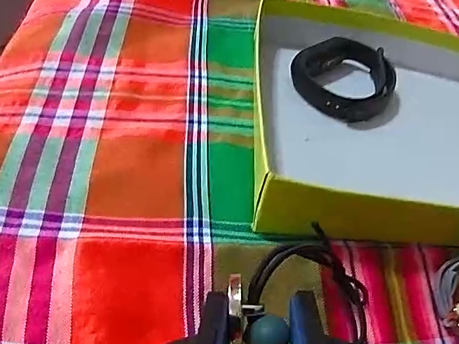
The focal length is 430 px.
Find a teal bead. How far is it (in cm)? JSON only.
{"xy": [265, 339], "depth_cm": 11.9}
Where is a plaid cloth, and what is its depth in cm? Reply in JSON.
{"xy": [90, 202], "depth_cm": 16.7}
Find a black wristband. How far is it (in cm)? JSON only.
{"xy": [317, 60], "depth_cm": 23.7}
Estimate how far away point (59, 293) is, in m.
0.141
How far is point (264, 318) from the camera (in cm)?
12.3
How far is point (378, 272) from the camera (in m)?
0.171
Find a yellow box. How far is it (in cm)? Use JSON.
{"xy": [289, 202], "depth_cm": 15.8}
